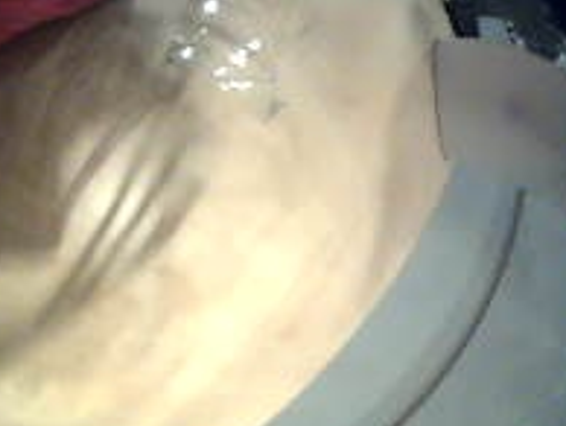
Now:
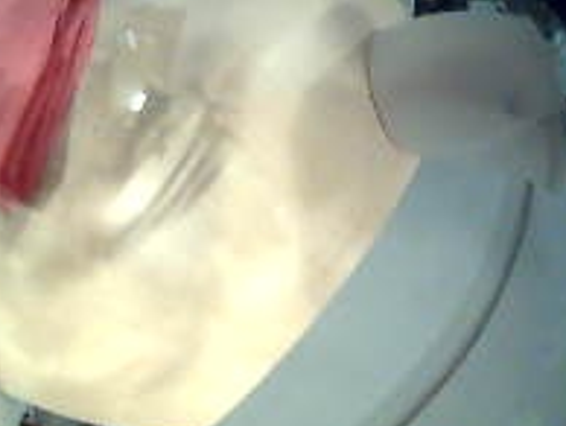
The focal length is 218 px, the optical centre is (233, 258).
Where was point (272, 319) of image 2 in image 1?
[326, 330]
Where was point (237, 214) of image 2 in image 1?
[329, 206]
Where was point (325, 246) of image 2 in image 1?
[384, 248]
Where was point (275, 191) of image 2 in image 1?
[364, 181]
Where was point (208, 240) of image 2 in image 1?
[293, 239]
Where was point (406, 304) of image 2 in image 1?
[405, 302]
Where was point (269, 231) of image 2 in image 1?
[350, 230]
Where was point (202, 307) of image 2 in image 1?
[266, 327]
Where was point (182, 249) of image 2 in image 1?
[261, 251]
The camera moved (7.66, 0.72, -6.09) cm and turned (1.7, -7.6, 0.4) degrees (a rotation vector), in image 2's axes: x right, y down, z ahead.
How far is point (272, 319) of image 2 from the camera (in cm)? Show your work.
Match in image 1: (326, 330)
Lens distortion: too large to triangulate
Depth: about 25.4 cm
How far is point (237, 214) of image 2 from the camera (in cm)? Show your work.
Match in image 1: (329, 206)
Lens distortion: too large to triangulate
Depth: about 18.7 cm
